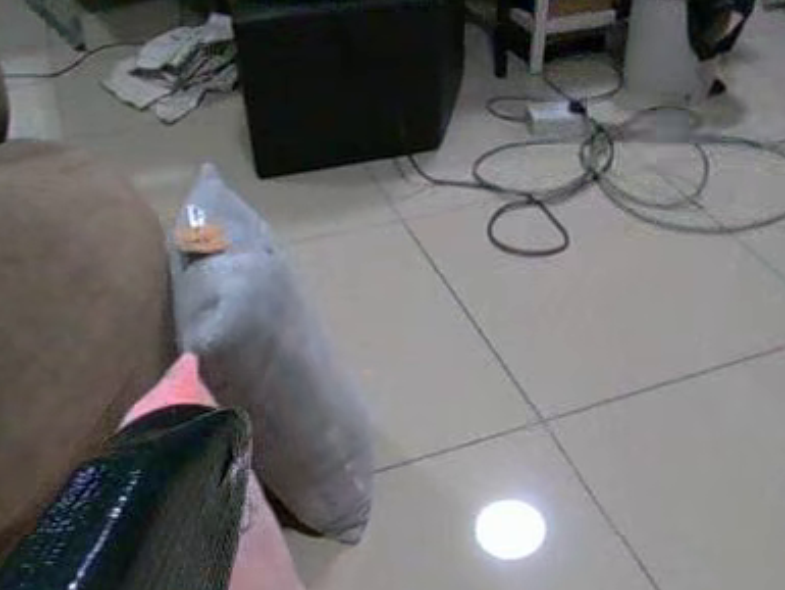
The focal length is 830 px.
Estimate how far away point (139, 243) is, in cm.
80.7
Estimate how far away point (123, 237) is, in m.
0.801
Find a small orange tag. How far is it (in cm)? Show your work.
Location: (196, 239)
Edge pixels: (176, 239), (227, 239)
Size in pixels = 227 - 176 = 51 px
Physical size ≈ 4.8 cm
Distance from the camera = focal length * physical size / size in pixels = 830 * 4.8 / 51 = 78.1 cm
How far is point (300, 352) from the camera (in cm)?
82.4
